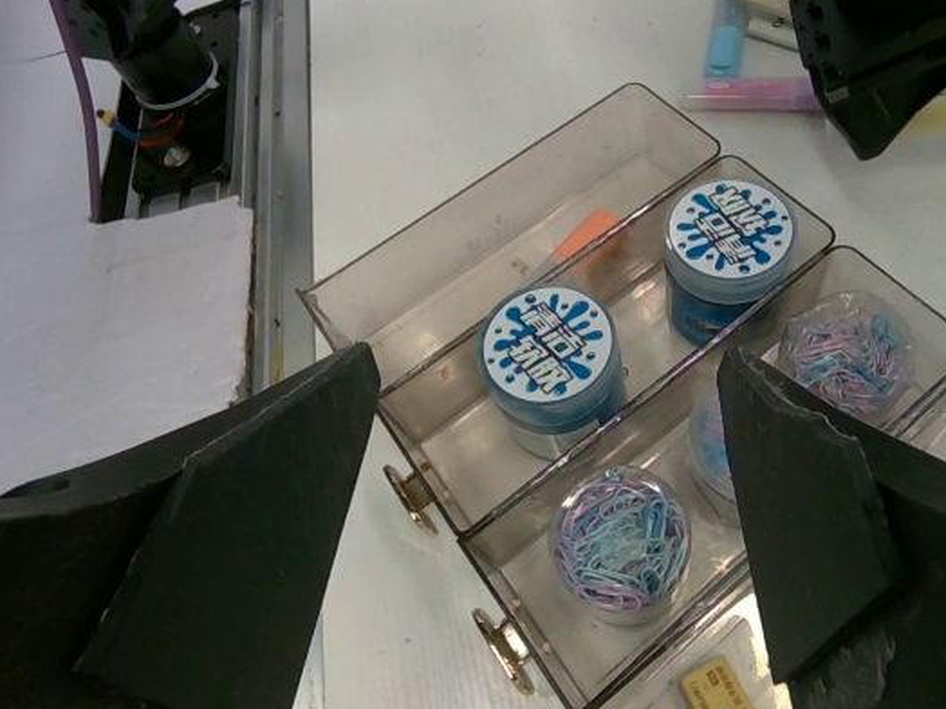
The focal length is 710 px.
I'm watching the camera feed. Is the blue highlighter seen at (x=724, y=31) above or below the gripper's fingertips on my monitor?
Above
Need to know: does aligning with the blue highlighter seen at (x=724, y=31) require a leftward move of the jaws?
No
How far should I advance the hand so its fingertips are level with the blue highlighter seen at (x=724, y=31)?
14.6 inches
